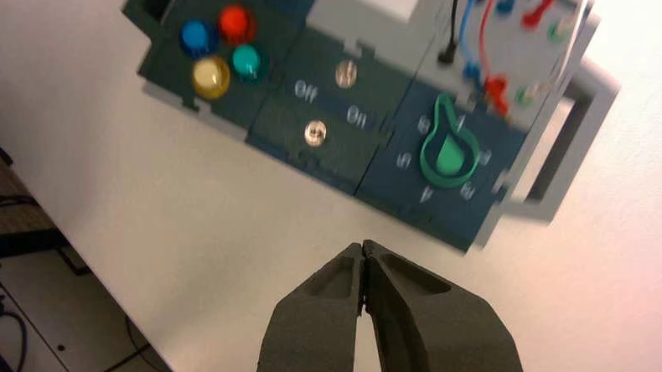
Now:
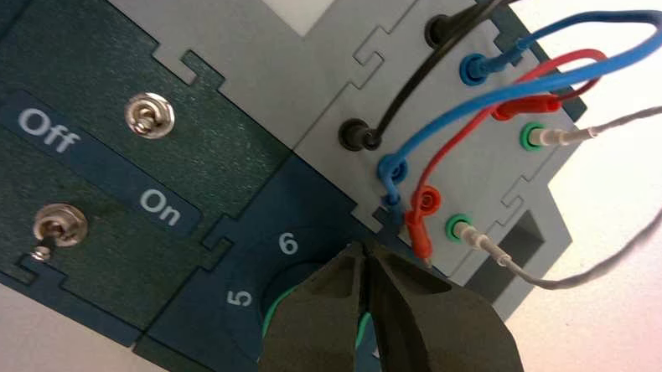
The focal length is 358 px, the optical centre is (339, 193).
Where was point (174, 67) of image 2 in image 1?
[352, 51]
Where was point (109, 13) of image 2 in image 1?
[324, 35]
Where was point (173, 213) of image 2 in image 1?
[363, 118]
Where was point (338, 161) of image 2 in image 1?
[441, 73]
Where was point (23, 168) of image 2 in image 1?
[299, 109]
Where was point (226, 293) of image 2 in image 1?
[397, 156]
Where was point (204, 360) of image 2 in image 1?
[392, 199]
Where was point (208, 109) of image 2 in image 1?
[371, 64]
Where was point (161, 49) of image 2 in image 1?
[346, 43]
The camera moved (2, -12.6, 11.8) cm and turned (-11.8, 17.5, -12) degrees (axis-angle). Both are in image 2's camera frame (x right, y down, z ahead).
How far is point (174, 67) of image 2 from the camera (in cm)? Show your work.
Same point in image 1: (352, 51)
Lens distortion: small
With the camera's turn undone = (352, 51) rotated by (11.8, -17.5, 12) degrees = (278, -54)
Disparity in y = -54 − 67 = -121 px
Pixels from centre = -54 − 193 = -247 px
Depth = (focal length × move down − pixels from centre × move ahead) ÷ disparity = (358 × (-12.6) − (-247) × 11.8) ÷ (-121) = (-4510.8 − (-2914.6)) ÷ (-121) = -1596.2 ÷ (-121) = 13.2 cm
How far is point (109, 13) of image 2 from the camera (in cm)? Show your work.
Same point in image 1: (324, 35)
Lens distortion: small
With the camera's turn undone = (324, 35) rotated by (11.8, -17.5, 12) degrees = (250, -87)
Disparity in x = 250 − 109 = 141 px
Pixels from centre = 250 − 339 = -89 px
Depth = (focal length × move right − pixels from centre × move ahead) ÷ disparity = (358 × 2 − (-89) × 11.8) ÷ 141 = (716 − (-1050.2)) ÷ 141 = 1766.2 ÷ 141 = 12.5 cm
